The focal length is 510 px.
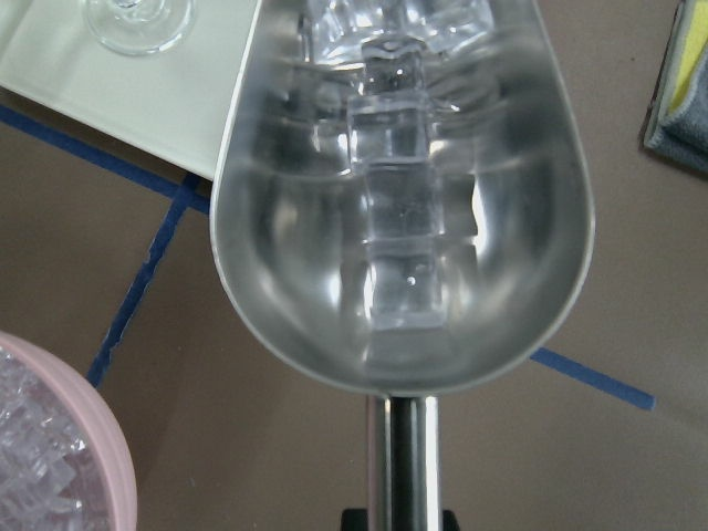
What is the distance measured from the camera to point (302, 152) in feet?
0.50

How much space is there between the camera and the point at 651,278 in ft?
1.08

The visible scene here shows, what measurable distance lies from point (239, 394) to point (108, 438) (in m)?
0.09

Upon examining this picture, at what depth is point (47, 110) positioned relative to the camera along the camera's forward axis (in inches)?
12.77

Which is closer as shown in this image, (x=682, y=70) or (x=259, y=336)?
(x=259, y=336)

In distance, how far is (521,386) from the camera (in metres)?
0.32

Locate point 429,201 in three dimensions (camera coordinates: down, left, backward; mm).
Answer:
(-17, -21, -143)

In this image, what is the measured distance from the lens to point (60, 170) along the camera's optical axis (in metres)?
0.32

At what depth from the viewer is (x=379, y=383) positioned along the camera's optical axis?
11.9 centimetres

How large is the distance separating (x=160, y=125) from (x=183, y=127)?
0.046ft

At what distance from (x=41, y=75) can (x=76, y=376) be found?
0.656ft

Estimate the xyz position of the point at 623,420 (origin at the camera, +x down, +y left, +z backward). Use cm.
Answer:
(9.9, -16.8, -32.1)

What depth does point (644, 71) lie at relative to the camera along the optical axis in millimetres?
342

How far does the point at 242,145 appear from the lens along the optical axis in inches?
5.49

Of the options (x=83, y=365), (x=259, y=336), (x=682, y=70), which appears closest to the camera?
(x=259, y=336)

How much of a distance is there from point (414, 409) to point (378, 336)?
0.02 metres

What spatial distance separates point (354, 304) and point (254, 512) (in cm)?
22.8

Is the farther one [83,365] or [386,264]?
[83,365]

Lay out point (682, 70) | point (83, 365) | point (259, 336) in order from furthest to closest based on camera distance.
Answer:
point (682, 70)
point (83, 365)
point (259, 336)

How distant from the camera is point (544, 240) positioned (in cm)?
13.7

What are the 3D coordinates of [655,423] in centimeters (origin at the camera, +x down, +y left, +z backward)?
(10.1, -18.9, -32.2)

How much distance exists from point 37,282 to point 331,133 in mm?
253

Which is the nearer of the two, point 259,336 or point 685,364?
point 259,336
